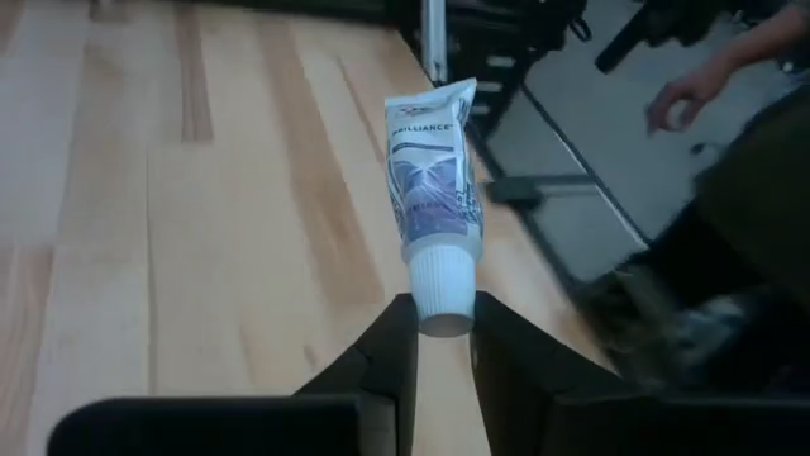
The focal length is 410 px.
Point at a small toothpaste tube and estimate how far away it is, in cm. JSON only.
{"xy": [434, 177], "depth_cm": 10.9}
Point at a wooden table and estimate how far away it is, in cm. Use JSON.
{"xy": [190, 253], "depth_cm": 24.0}
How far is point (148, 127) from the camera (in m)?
0.290
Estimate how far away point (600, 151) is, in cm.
217.9
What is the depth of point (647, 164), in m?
2.248
